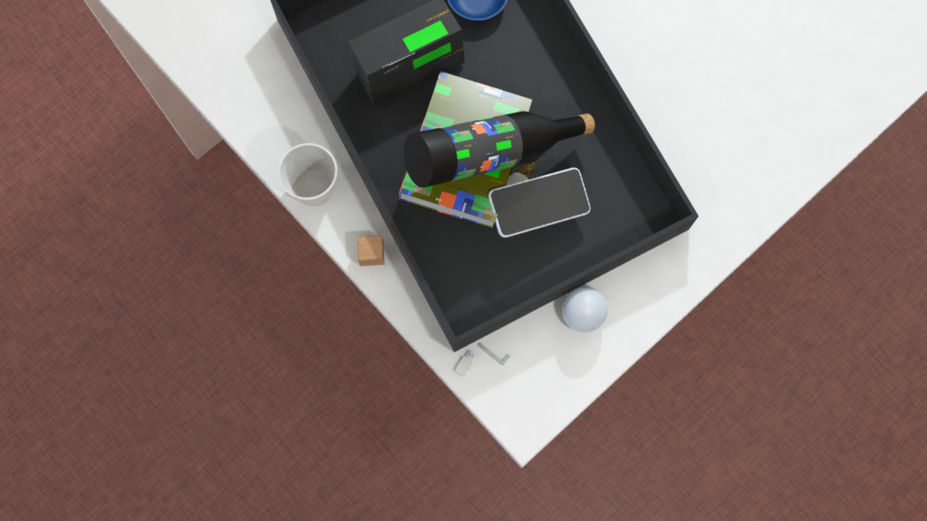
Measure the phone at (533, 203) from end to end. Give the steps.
Actual size ≈ 14.1 cm
Edges: (497, 214), (585, 189)
Size in pixels = sqrt((585 - 497)^2 + (214 - 189)^2) = 91 px
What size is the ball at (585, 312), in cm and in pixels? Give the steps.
Actual size ≈ 6.4 cm
Edges: (585, 287), (585, 332)
Size in pixels = 332 - 287 = 45 px
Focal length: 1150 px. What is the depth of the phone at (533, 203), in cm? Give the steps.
Distance from the camera = focal length * actual size / size in pixels = 1150 * 14.1 / 91 = 178.2 cm
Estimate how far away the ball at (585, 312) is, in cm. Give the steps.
Distance from the camera = focal length * actual size / size in pixels = 1150 * 6.4 / 45 = 163.6 cm
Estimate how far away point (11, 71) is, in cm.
277.7
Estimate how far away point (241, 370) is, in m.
2.605
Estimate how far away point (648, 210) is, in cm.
173.6
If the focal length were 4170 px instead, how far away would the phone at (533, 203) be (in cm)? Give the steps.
Distance from the camera = focal length * actual size / size in pixels = 4170 * 14.1 / 91 = 646.1 cm
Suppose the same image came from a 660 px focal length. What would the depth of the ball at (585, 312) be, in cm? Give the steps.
Distance from the camera = focal length * actual size / size in pixels = 660 * 6.4 / 45 = 93.9 cm
